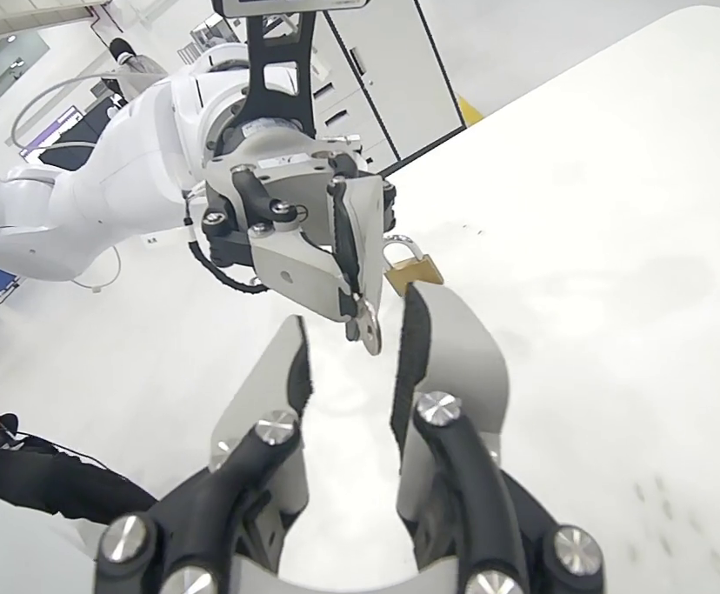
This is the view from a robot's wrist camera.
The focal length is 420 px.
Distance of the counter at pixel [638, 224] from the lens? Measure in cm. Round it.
31 cm
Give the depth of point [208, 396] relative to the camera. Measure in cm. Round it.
191 cm
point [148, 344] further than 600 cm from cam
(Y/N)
N
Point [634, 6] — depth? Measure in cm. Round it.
230 cm
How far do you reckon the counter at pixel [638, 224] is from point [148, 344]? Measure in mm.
2798 mm
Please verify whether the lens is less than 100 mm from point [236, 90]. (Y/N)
N
